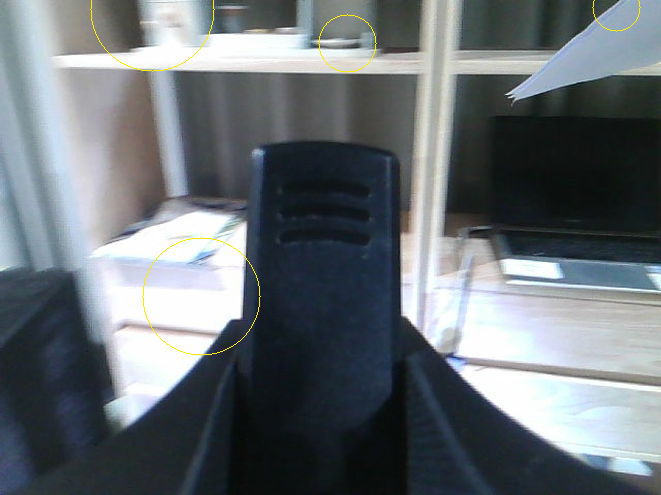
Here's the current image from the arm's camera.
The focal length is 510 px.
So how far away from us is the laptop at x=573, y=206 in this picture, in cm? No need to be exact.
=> 97
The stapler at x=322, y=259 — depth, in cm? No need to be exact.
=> 10
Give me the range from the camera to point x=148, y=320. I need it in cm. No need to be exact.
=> 94
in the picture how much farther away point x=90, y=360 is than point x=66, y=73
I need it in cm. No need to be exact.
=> 50
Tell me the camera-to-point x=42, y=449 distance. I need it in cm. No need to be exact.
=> 107
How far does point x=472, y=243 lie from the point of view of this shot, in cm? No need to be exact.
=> 94
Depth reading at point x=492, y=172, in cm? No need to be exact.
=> 99
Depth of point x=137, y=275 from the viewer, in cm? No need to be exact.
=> 90
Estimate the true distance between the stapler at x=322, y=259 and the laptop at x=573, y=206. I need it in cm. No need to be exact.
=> 99
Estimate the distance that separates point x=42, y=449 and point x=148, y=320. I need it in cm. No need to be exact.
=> 42
